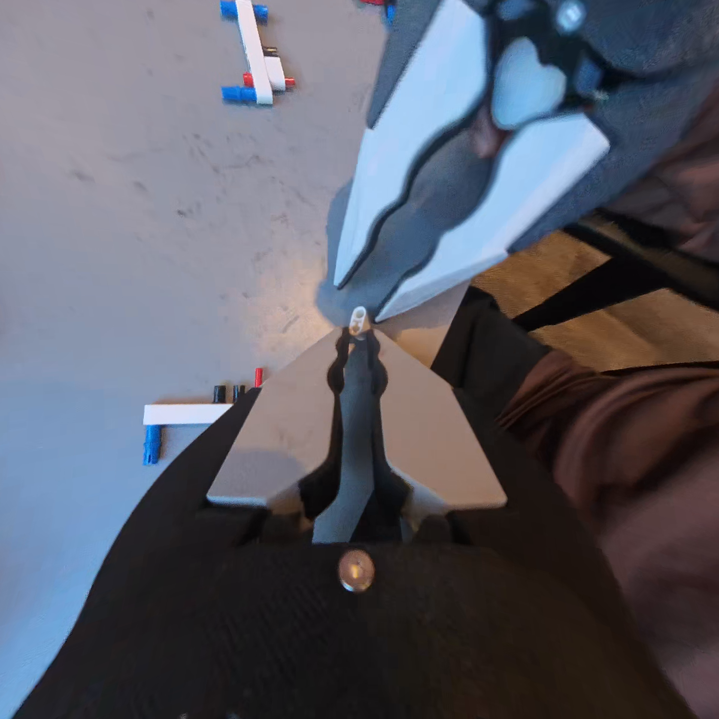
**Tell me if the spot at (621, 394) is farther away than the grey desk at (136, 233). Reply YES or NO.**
YES.

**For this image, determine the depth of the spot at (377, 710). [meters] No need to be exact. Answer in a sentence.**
The camera sees the spot at (377, 710) at a depth of 0.04 m.

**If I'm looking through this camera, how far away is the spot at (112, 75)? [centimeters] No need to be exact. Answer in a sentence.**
The spot at (112, 75) lies at roughly 14 cm from the camera.

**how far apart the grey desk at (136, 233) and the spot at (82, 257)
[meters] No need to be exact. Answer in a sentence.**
From the grey desk at (136, 233) to the spot at (82, 257) it is 0.02 m.

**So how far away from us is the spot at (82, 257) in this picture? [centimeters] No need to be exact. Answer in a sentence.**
In this image, the depth of the spot at (82, 257) is roughly 13 cm.

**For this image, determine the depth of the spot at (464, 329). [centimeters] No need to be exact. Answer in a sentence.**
From the lens, the spot at (464, 329) is about 27 cm away.

